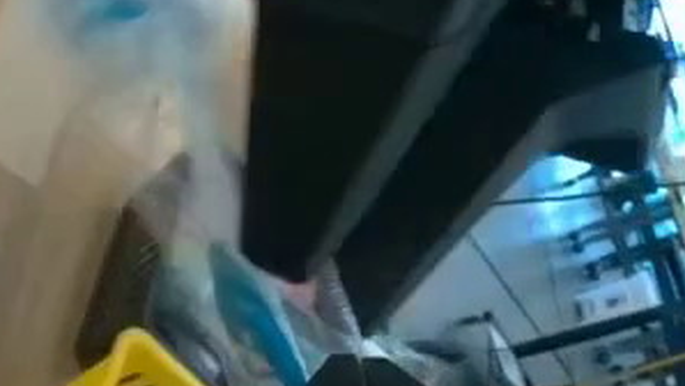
[request] Find the depth of point (334, 194).
[reply] approximately 101 millimeters
[request] Find the depth of point (10, 88).
[reply] approximately 292 millimeters
[request] Find the depth of point (580, 44).
[reply] approximately 148 millimeters
